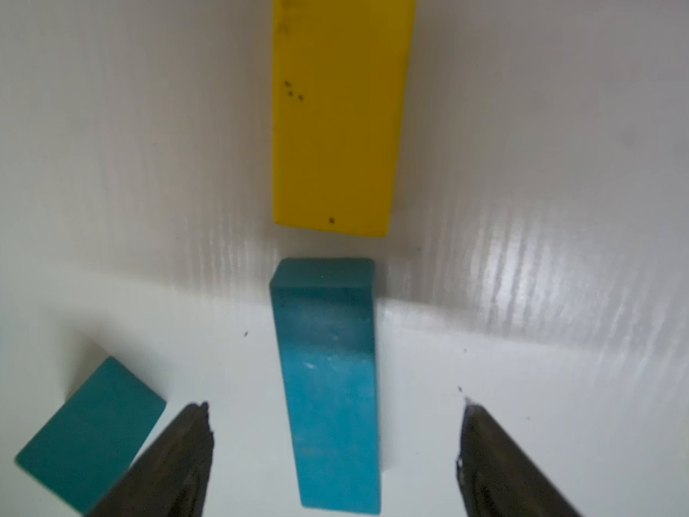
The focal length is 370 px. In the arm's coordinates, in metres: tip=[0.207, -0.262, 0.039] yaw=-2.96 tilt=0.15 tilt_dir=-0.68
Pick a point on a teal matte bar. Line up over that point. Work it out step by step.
Teal matte bar: at (331, 388)
Spot straight below the gripper: (339, 378)
Offset right in the image ~ -0.003 m
Offset up in the image ~ -0.004 m
Image right, in the arm's axes = (cos(yaw), sin(yaw)) = (cos(-2.96), sin(-2.96)) = (-0.984, -0.181)
Image up, in the arm's axes = (-sin(yaw), cos(yaw)) = (0.181, -0.984)
Move = offset right * image right + offset up * image up = -0.003 * (-0.984, -0.181) + (-0.004) * (0.181, -0.984) = (0.002, 0.004) m
Goal = tip + move = (0.207, -0.262) + (0.002, 0.004) = (0.209, -0.258) m
Length of the move = sqrt(0.002**2 + 0.004**2) = 0.004 m
Already lined up (within 0.02 m)? 0.004 < 0.02, so yes
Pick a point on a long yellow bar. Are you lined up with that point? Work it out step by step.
Long yellow bar: at (339, 59)
Spot straight below the gripper: (339, 378)
Offset right in the image ~ 0.000 m
Offset up in the image ~ 0.082 m
Image right, in the arm's axes = (cos(yaw), sin(yaw)) = (cos(-2.96), sin(-2.96)) = (-0.984, -0.181)
Image up, in the arm's axes = (-sin(yaw), cos(yaw)) = (0.181, -0.984)
Move = offset right * image right + offset up * image up = 0.000 * (-0.984, -0.181) + 0.082 * (0.181, -0.984) = (0.015, -0.081) m
Goal = tip + move = (0.207, -0.262) + (0.015, -0.081) = (0.222, -0.343) m
Length of the move = sqrt(0.015**2 + (-0.081)**2) = 0.082 m
Lined up (within 0.02 m)? 0.082 >= 0.02, so no
